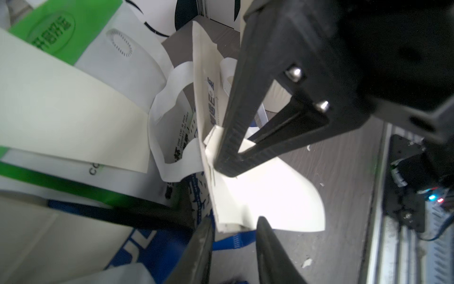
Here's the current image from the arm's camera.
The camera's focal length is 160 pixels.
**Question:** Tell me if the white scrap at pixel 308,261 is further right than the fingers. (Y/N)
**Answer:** Y

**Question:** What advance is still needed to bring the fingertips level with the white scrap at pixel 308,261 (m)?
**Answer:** 0.092 meters

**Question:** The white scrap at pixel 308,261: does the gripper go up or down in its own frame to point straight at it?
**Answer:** down

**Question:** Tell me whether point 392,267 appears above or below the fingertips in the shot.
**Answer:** below

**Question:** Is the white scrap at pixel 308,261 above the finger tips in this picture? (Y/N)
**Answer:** N

